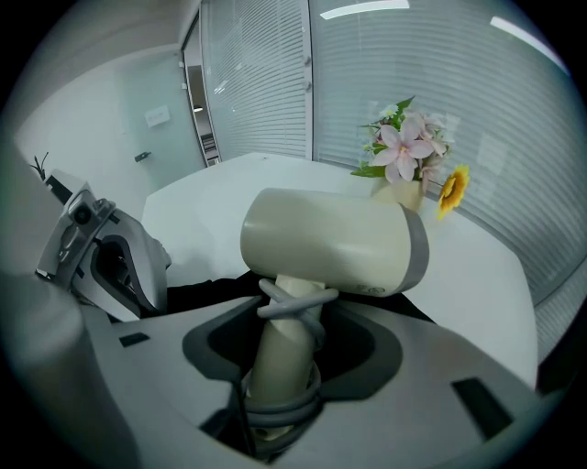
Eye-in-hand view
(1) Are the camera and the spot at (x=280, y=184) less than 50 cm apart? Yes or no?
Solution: Yes.
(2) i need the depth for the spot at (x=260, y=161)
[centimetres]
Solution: 54.2 cm.
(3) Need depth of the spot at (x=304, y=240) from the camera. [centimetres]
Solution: 7.5 cm.
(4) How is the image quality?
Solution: The image is slightly soft, with fisheye distortion and dark corners.
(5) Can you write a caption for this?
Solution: A robot's pale cylindrical part in front of a white table with a vase of flowers.
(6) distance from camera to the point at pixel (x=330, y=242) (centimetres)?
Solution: 7.2 cm.
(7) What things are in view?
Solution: Robot parts, white table, flowers, glass partition with blinds, door
